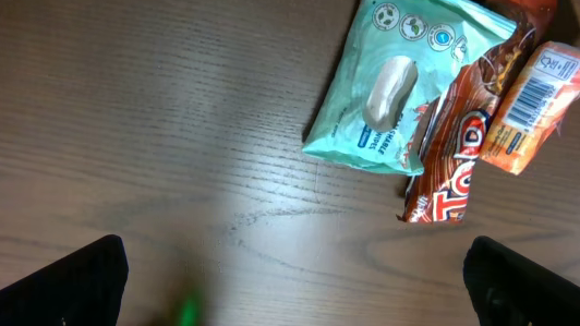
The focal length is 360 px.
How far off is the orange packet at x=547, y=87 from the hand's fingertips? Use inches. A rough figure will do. I estimate 7 inches.
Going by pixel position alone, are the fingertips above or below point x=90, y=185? The fingertips appear below point x=90, y=185 in the camera image.
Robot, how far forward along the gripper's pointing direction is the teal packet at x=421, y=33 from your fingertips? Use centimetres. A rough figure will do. The teal packet at x=421, y=33 is 11 centimetres ahead.
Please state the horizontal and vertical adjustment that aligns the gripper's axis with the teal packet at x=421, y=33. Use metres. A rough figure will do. It's 0.06 metres right and 0.04 metres up in the gripper's frame.
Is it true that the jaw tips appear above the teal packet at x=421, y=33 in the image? No.
